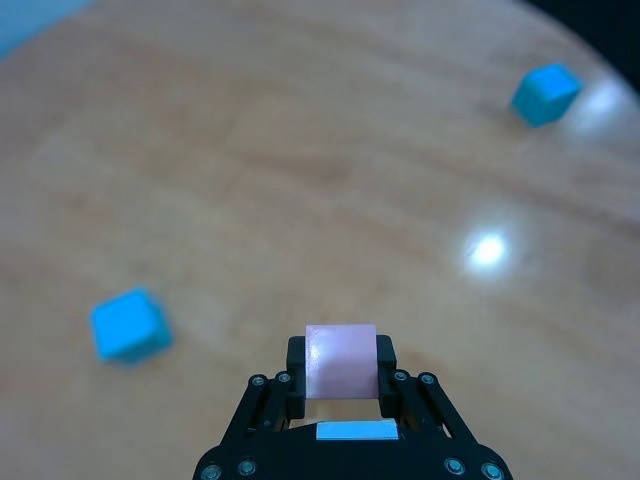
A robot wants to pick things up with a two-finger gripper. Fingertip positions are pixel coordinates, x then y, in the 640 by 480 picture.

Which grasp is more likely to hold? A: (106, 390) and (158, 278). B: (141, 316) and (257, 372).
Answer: A

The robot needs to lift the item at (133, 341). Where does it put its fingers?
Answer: [[95, 353], [181, 310]]

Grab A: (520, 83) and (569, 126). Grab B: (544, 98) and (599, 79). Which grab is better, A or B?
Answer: A

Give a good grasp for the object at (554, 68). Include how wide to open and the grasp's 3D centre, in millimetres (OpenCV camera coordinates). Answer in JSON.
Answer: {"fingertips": [[512, 74], [568, 140]], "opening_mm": 77, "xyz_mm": [178, -110, 310]}

